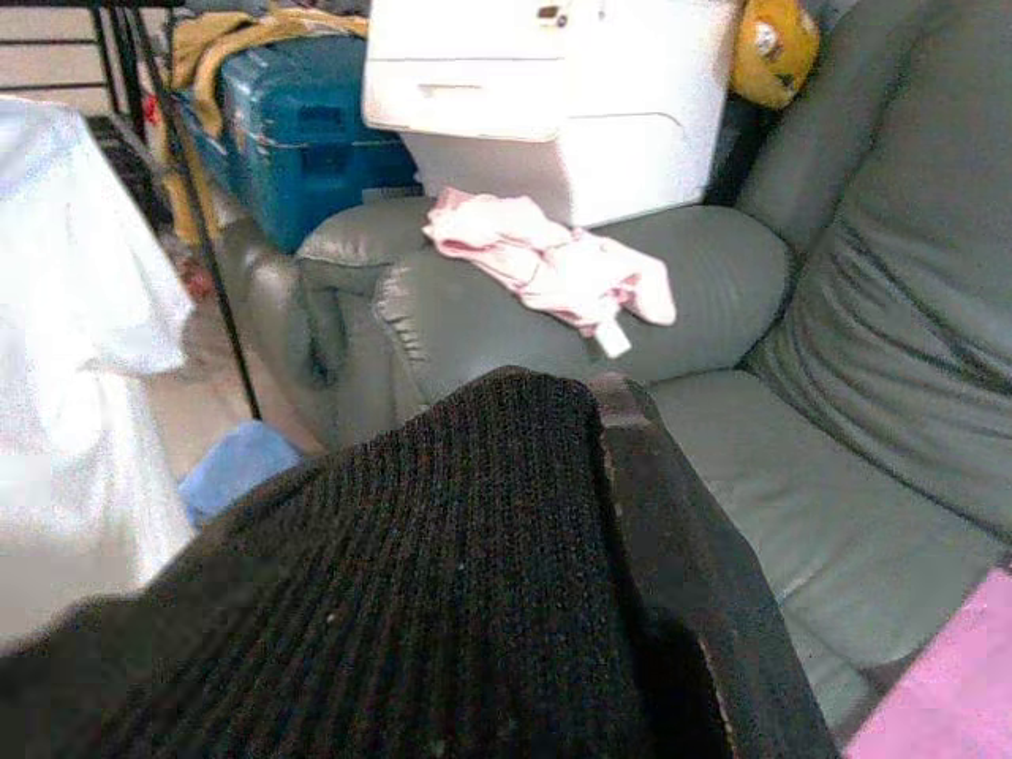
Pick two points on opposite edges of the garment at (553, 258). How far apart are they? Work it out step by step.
Physical span ≈ 30.8 cm
Edge pixels: (443, 192), (662, 325)
Span in pixels = sqrt((662 - 443)^2 + (325 - 192)^2) = 256 px
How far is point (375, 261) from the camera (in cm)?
72.8
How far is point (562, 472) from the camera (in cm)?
7.0
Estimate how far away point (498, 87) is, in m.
0.700
